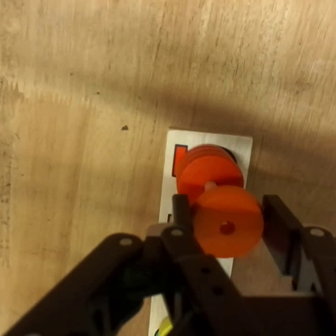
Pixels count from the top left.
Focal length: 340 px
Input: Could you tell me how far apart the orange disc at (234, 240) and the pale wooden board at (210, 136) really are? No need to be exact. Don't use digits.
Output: Eight centimetres
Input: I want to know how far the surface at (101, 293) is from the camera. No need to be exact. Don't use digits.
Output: Nine centimetres
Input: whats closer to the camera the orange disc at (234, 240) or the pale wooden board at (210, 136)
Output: The orange disc
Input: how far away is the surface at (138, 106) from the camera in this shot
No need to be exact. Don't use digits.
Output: Twenty-two centimetres
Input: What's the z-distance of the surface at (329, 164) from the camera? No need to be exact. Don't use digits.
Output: Twenty-three centimetres
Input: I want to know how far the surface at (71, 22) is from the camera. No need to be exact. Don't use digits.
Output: Twenty-one centimetres
